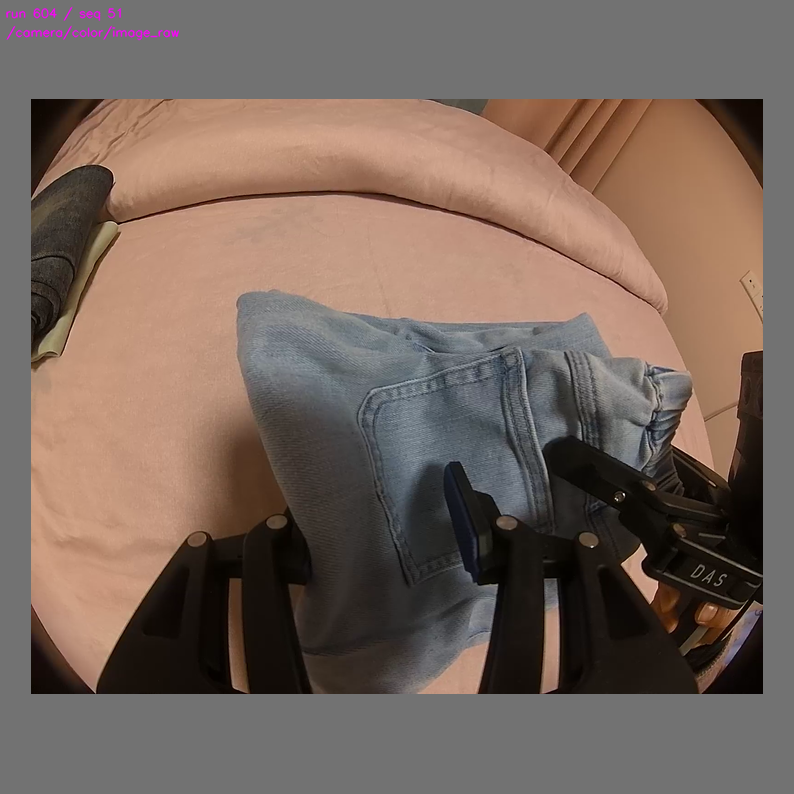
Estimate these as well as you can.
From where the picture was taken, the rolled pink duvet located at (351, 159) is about 0.196 meters away.
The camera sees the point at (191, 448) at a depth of 0.115 meters.
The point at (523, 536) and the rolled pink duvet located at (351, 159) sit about 0.310 meters from each other.
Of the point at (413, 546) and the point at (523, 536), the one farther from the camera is the point at (413, 546).
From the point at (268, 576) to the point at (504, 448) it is 0.112 meters.
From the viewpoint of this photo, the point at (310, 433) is 0.101 meters away.
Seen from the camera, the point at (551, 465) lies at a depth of 0.120 meters.
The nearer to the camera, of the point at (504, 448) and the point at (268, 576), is the point at (268, 576).
